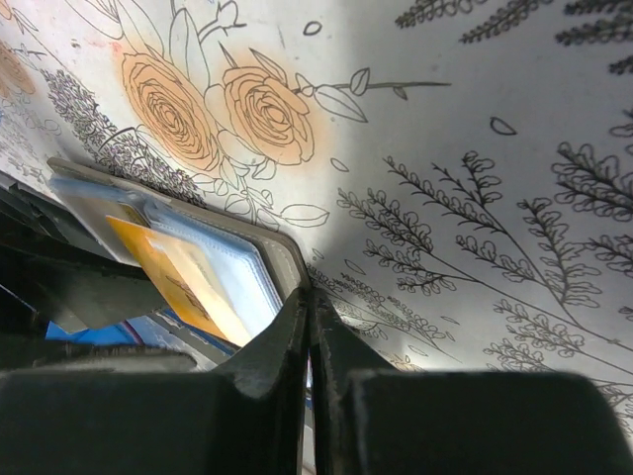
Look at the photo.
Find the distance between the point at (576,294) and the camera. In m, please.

roughly 0.080 meters

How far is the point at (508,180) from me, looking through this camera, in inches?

roughly 2.8 inches

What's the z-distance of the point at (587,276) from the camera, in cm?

roughly 7.6 centimeters

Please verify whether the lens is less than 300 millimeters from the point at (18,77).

yes

